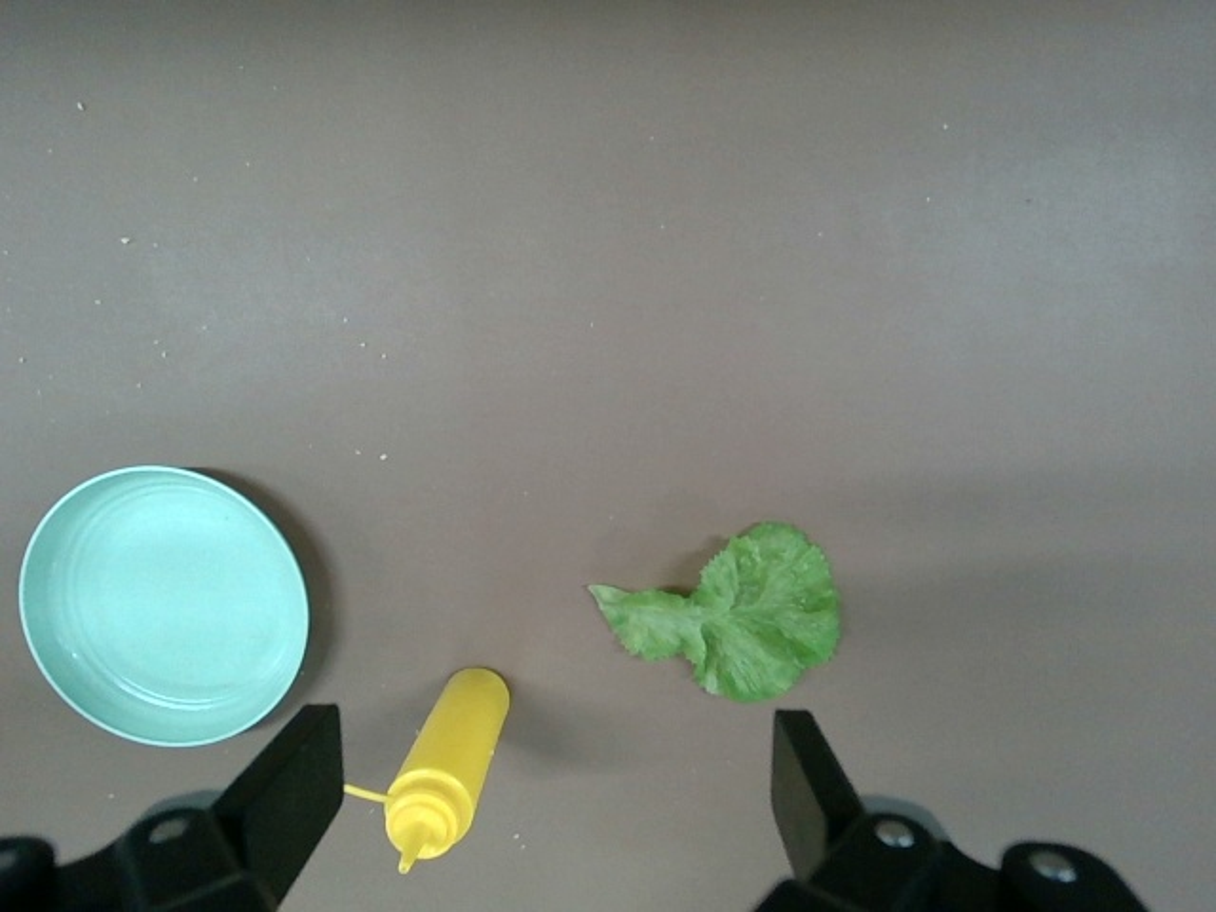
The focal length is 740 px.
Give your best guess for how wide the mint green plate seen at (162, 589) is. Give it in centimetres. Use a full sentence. For the mint green plate seen at (162, 589), the width is 19.7 cm.
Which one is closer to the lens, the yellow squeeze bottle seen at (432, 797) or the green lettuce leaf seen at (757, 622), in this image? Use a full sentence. Depth-wise, of the yellow squeeze bottle seen at (432, 797) and the green lettuce leaf seen at (757, 622), the nearer is the yellow squeeze bottle.
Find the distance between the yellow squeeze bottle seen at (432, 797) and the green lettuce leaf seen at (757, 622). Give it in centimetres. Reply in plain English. Straight-line distance, the yellow squeeze bottle seen at (432, 797) to the green lettuce leaf seen at (757, 622): 23.9 cm.
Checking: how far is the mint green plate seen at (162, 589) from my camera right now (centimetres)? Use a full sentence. Measured from the camera, the mint green plate seen at (162, 589) is 51.7 cm away.
